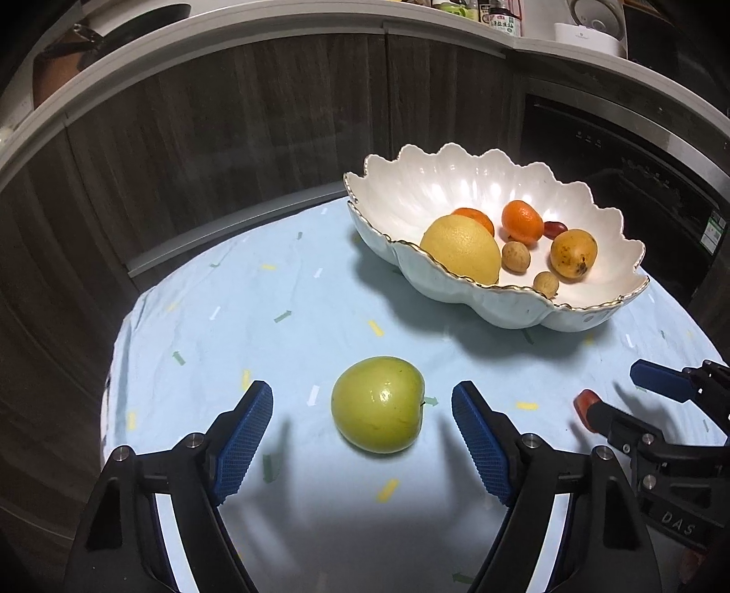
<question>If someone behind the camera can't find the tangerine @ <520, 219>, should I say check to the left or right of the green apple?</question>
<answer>Right</answer>
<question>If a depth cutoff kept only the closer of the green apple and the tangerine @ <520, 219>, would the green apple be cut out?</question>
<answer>No</answer>
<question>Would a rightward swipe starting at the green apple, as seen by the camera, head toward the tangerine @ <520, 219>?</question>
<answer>Yes</answer>
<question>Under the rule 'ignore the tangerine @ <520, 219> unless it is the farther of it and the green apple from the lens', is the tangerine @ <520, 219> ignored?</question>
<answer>No</answer>
